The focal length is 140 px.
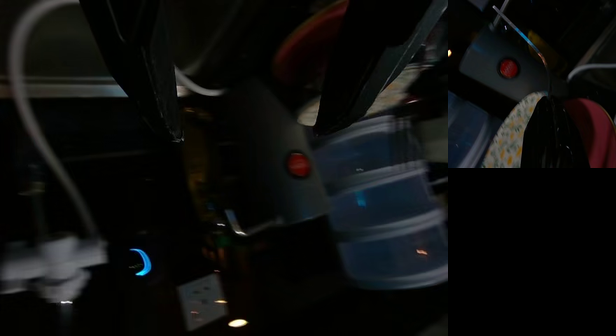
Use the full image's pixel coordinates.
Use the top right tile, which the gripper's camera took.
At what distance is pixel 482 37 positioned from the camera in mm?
268

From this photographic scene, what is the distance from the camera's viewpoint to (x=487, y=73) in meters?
0.290

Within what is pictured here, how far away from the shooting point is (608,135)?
0.176m

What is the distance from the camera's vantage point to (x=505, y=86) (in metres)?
0.305

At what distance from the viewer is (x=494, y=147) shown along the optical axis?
290 mm

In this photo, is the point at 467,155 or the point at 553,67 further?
the point at 553,67

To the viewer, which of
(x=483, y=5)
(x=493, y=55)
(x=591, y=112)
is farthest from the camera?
(x=483, y=5)

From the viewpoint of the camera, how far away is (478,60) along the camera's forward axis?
27.3cm

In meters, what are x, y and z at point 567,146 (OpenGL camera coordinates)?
(0.017, -0.029, -0.063)

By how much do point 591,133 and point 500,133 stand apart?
18.9 cm

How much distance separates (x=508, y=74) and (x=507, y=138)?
0.127 metres

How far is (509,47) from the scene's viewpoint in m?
0.294

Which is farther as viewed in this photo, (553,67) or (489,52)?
(553,67)

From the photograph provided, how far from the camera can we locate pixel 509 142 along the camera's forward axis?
10.29 inches

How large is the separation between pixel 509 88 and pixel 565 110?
23.3cm

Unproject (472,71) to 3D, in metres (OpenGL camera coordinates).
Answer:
(-0.122, 0.026, -0.291)

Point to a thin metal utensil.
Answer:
(525, 38)

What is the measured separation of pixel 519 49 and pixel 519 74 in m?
0.057
